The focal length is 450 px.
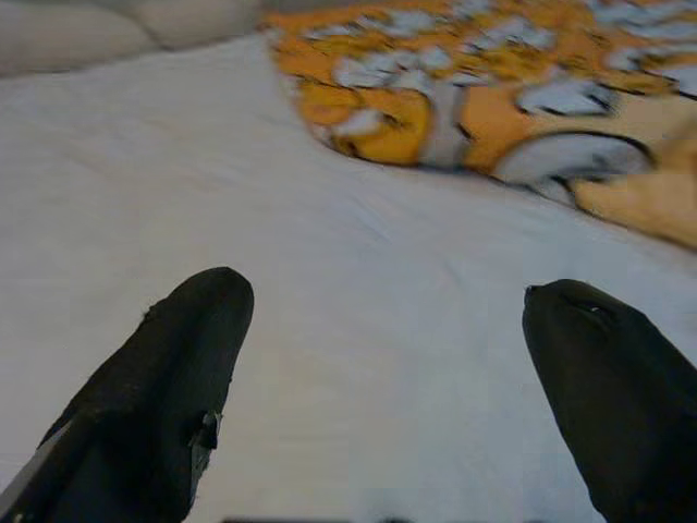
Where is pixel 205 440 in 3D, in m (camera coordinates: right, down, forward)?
(-0.025, 0.030, 0.075)

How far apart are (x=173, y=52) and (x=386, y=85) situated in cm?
56.7

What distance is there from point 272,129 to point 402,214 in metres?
0.274

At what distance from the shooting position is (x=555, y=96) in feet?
1.369

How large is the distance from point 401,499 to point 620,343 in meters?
0.205

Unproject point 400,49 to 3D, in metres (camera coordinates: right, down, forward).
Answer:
(0.084, -0.376, 0.784)

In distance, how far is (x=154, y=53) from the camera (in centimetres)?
96.2

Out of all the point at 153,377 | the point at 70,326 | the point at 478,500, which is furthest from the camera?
the point at 70,326

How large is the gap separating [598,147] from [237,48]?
79.1 cm

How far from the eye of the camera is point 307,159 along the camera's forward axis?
524mm

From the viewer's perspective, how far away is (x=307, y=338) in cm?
32.4

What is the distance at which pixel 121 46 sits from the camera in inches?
38.08

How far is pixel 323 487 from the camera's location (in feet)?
0.810

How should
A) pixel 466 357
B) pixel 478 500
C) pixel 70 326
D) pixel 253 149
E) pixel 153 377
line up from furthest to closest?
pixel 253 149 → pixel 70 326 → pixel 466 357 → pixel 478 500 → pixel 153 377

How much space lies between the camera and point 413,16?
95.5 cm

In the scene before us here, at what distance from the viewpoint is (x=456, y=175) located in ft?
1.507

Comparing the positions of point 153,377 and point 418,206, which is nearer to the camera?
point 153,377

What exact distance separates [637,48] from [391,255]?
0.585 m

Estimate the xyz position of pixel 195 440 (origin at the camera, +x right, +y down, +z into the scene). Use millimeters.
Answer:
(-25, 29, 71)

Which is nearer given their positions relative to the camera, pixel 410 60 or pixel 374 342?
pixel 374 342

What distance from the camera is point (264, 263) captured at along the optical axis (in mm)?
392

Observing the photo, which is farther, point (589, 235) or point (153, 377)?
point (589, 235)

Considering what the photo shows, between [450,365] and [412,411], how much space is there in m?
0.042
